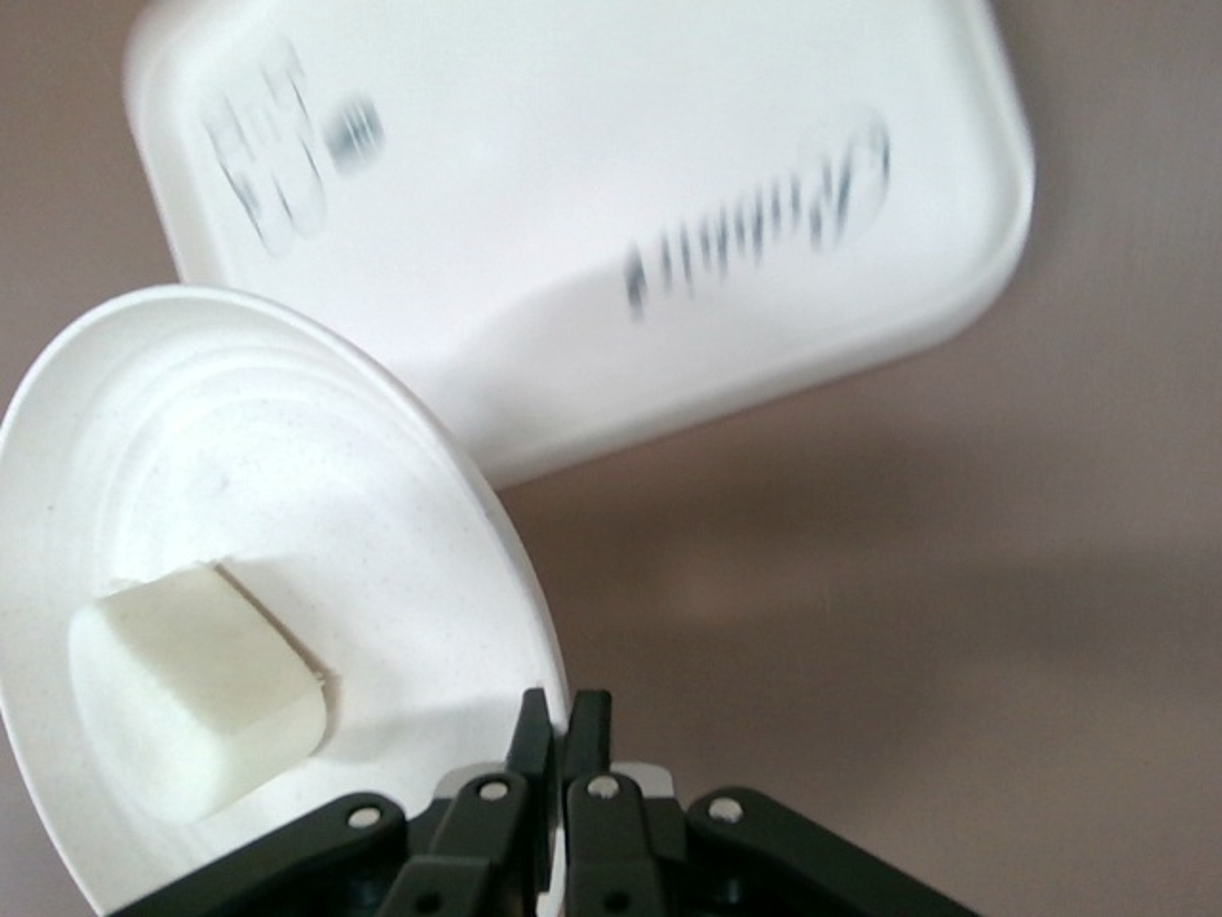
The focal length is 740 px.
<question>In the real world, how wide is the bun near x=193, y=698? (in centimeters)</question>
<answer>Approx. 5.6cm.</answer>
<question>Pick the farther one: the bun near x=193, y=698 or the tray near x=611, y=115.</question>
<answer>The tray.</answer>
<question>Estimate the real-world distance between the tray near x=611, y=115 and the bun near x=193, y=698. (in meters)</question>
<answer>Approx. 0.200m.</answer>
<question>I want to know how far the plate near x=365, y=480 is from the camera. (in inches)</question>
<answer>Approx. 6.9in.</answer>
